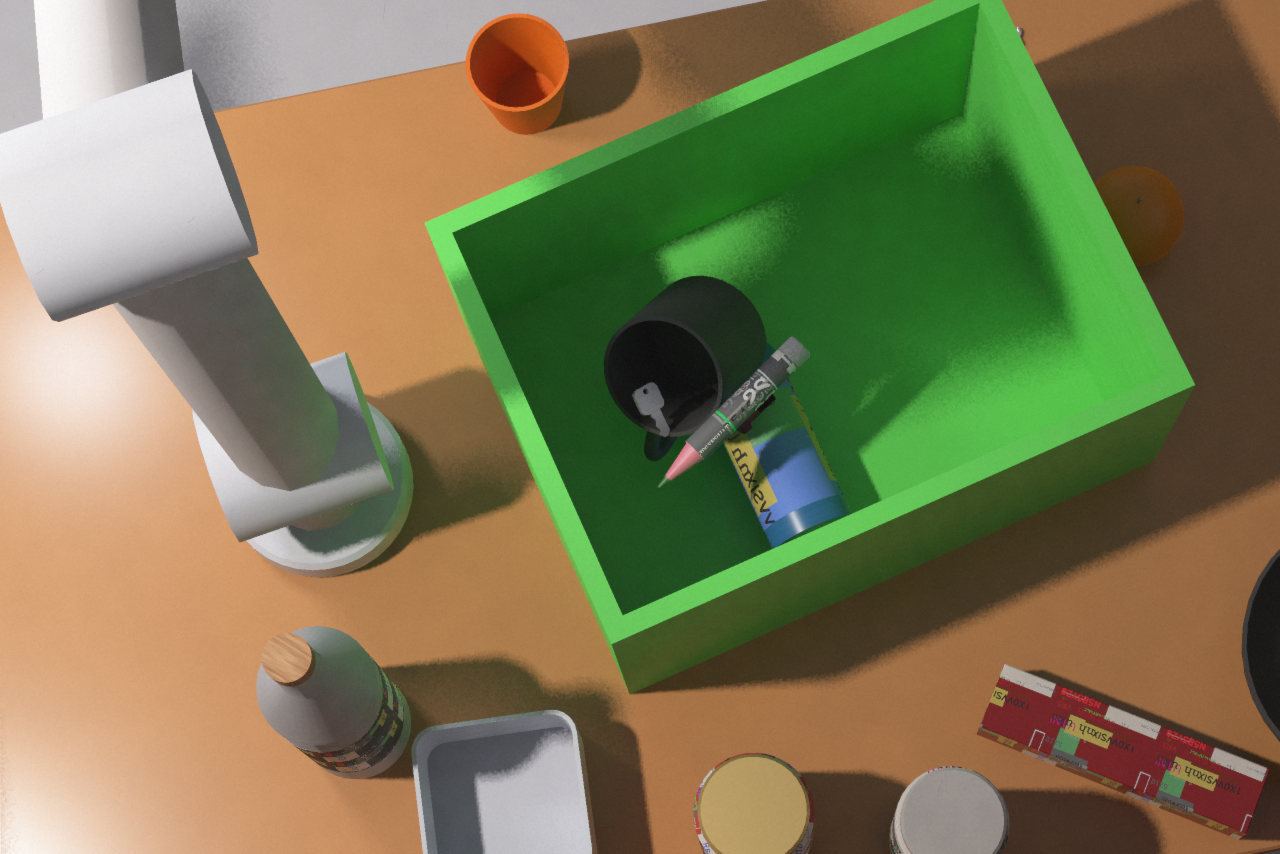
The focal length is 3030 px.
Query: What's the distance to the key at (651, 405) from the camera position?
A: 0.99 m
B: 0.24 m
C: 2.01 m
D: 0.48 m
Result: C
Query: how far the jar at (754, 808) from point (183, 561)
A: 0.46 m
B: 0.31 m
Result: A
Query: Report the depth value at the jar at (754, 808).
A: 4.13 m
B: 8.80 m
C: 1.94 m
D: 18.73 m
Result: C
Query: the depth at point (1019, 158)?
A: 1.00 m
B: 0.49 m
C: 2.05 m
Result: C
Query: what depth is point (122, 325) at
A: 2.17 m
B: 4.49 m
Result: A
Query: From this vantage point, how far off is the cup at (519, 71)?
A: 1.31 m
B: 2.19 m
C: 0.78 m
Result: B
Query: I want to know how far point (295, 264) is from the camera.
A: 2.17 m
B: 3.31 m
Result: A
Query: depth of the marker at (739, 407)
A: 1.98 m
B: 8.74 m
C: 4.16 m
Result: A
